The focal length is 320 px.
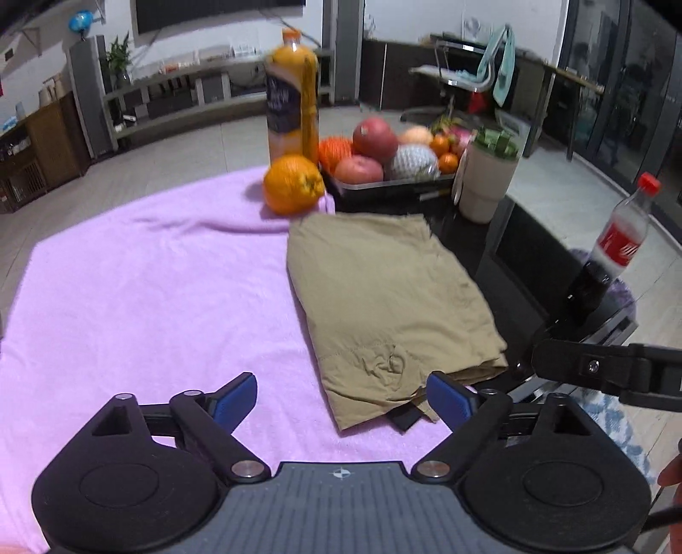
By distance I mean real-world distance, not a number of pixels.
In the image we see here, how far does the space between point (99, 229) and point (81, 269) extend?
0.11 m

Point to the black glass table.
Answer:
(524, 256)

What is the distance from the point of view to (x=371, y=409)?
0.885 feet

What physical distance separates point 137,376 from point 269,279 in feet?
0.68

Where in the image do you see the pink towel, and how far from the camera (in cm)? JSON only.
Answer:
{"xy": [149, 290], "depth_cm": 37.1}

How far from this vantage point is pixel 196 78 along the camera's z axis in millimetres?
1713

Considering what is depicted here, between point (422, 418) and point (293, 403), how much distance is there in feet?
0.41

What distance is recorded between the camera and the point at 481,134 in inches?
14.97

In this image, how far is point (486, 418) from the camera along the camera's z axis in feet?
0.26

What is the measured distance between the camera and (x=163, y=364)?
302mm

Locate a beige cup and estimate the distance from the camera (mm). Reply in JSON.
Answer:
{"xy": [486, 183], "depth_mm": 406}

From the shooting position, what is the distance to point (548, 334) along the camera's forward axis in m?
0.35

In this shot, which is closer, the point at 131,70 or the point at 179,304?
the point at 179,304

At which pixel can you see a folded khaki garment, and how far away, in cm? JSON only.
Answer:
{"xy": [384, 298], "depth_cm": 33.4}

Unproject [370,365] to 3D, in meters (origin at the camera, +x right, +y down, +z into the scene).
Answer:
(0.024, 0.061, 0.294)

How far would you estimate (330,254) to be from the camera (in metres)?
0.36

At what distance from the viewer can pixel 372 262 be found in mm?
363

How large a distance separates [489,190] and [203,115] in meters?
2.40

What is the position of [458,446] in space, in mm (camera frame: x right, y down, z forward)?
(28, 36, 68)

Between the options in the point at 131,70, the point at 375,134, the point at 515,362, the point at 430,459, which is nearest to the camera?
the point at 430,459

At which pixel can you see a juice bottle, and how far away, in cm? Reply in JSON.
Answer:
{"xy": [294, 111], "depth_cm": 35.2}

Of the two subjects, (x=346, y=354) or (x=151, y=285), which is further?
(x=151, y=285)
